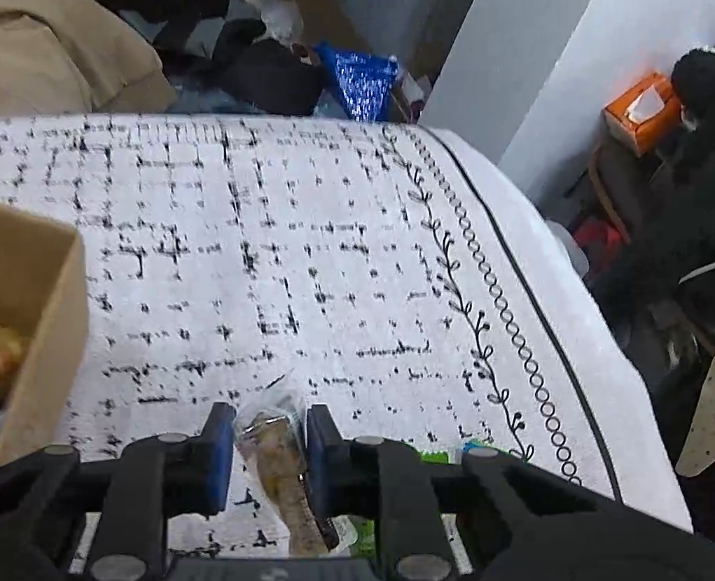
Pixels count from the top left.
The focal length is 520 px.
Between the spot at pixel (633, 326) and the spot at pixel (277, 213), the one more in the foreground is the spot at pixel (277, 213).
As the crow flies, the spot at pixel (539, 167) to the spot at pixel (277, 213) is 67.6 cm.
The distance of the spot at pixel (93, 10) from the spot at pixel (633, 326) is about 95.4 cm.
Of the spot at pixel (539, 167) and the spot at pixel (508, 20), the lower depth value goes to the spot at pixel (508, 20).
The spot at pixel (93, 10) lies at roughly 63.1 cm from the camera.
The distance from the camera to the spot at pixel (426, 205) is 40.3 cm.
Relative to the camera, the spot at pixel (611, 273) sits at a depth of 68.5 cm.
